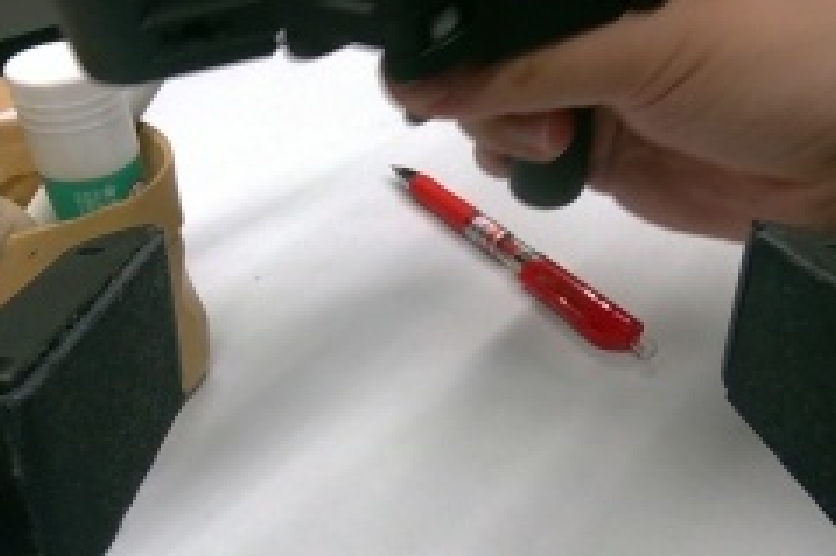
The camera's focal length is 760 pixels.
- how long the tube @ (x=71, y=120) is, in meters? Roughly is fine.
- Estimated 0.04 meters.
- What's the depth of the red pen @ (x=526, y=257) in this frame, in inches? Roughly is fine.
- I'd estimate 11 inches.
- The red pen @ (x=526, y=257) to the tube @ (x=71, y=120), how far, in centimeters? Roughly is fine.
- ~17 centimeters
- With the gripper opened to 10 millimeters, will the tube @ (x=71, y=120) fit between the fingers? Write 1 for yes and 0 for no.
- 0
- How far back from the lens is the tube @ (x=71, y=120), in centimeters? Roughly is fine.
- Around 18 centimeters.
